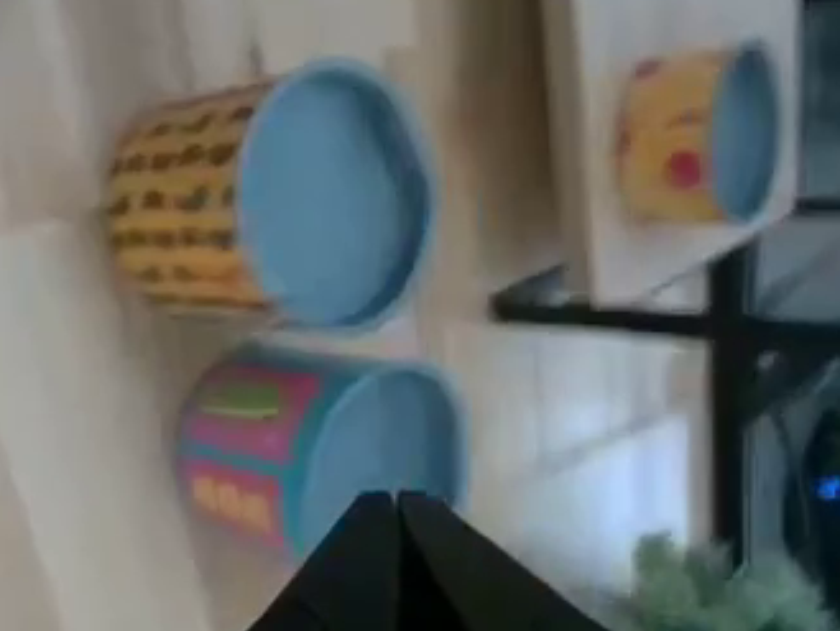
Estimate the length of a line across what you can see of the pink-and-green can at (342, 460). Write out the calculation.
Actual size ≈ 8.5 cm
Endpoints: (176, 438), (462, 476)
Apparent size = √((462 − 176)² + (476 − 438)²) = 289 px
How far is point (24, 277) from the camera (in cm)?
21.0
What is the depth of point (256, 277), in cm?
18.3
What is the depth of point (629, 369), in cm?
45.6
